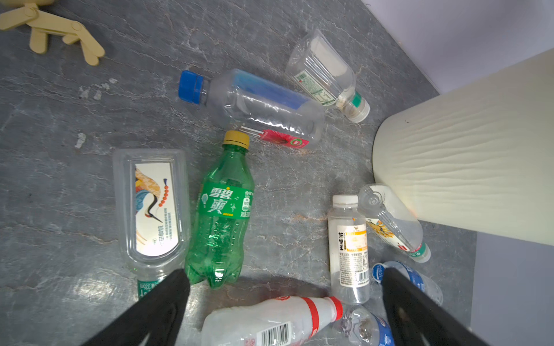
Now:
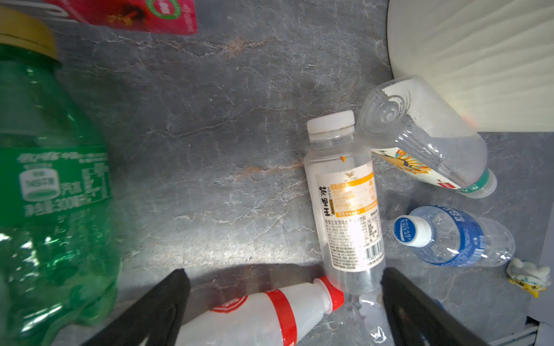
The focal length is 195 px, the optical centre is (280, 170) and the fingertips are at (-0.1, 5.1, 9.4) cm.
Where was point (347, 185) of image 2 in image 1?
[354, 234]
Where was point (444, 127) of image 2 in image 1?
[400, 214]
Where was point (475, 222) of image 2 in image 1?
[418, 275]
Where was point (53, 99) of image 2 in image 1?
[245, 167]
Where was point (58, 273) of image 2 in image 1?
[230, 248]
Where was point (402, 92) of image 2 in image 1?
[381, 191]
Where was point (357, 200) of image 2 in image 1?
[358, 243]
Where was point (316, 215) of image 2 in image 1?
[331, 252]
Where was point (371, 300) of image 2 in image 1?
[359, 313]
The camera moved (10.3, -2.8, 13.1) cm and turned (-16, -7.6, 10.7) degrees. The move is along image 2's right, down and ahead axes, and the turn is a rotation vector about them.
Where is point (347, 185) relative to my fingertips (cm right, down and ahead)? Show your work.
Same point in image 1: (354, 234)
Lens distortion: small
Corrected for the turn = (354, 234) rotated by (16, 7.6, -10.7) degrees = (387, 162)
Disparity in x = 387 - 347 = 40 px
Pixels from centre = 387 - 280 = 107 px
Depth = (focal length · move right - pixels from centre · move ahead) / disparity = (195 · 10.3 - 107 · 13.1) / 40 = (2008.5 - 1401.7) / 40 = 606.8 / 40 = 15.2 cm
Right of the camera = (x - centre x) · depth / focal length = (347 - 280) · 15.2 / 195 = 5.2 cm
Down from the camera = (y - centre y) · depth / focal length = (185 - 170) · 15.2 / 195 = 1.2 cm
From the fingertips = (right, down, depth) - fingertips = (5.2, 1.2, 15.2) - (-0.1, 5.1, 9.4) = (5.3, -3.9, 5.8) cm
Between the fingers? no
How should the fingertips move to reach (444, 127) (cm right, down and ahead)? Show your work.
Same point in image 1: (400, 214)
Lens distortion: small
Corrected for the turn = (400, 214) rotated by (16, 7.6, -10.7) degrees = (439, 133)
Disparity in y = 133 - 127 = 6 px, too small to triangulate
Depth by eye ≈ 17.5 cm
Right of the camera ≈ 14.7 cm
Down from the camera ≈ -3.6 cm
From the fingertips = (right, down, depth) - fingertips = (14.7, -3.6, 17.5) - (-0.1, 5.1, 9.4) = (14.8, -8.7, 8.1) cm
Between the fingers? no
